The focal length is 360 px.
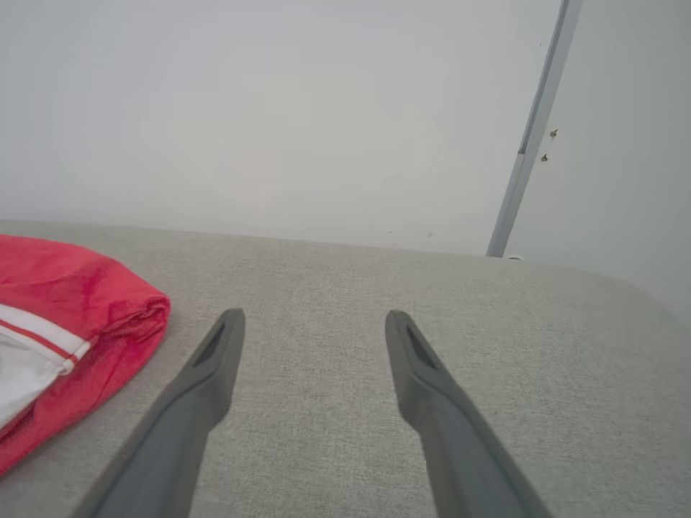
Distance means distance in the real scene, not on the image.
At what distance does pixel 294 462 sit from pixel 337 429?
3.2 cm

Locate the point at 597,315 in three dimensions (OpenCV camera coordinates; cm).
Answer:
(23.8, 5.4, 36.0)

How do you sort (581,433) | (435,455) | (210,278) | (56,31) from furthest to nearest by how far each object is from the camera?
(56,31) > (210,278) > (581,433) > (435,455)

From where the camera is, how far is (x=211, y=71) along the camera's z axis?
50.6 cm

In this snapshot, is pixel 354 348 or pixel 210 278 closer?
pixel 354 348

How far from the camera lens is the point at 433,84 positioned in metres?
0.527

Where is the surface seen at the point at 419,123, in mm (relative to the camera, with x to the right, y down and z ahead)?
(111, -204, 551)

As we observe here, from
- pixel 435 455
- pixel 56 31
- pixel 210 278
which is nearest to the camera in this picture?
pixel 435 455

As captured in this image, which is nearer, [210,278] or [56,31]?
[210,278]

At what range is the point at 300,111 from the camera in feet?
1.763

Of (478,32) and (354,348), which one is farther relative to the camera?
(478,32)

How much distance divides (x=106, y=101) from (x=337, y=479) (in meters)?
0.612

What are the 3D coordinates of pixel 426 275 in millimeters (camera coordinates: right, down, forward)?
(83, 18, 385)

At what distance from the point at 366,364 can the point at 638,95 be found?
2.129ft

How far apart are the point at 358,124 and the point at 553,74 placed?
0.299 m

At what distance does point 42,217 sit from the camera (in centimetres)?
60.2

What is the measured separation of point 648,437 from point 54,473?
1.160 feet

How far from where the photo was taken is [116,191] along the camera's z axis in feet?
1.918

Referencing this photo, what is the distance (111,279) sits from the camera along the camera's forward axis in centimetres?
23.0

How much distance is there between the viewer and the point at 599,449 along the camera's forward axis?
226mm

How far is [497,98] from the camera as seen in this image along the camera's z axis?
538 millimetres

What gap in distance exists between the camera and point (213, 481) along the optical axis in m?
0.182

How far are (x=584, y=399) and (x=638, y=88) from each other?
57.2cm
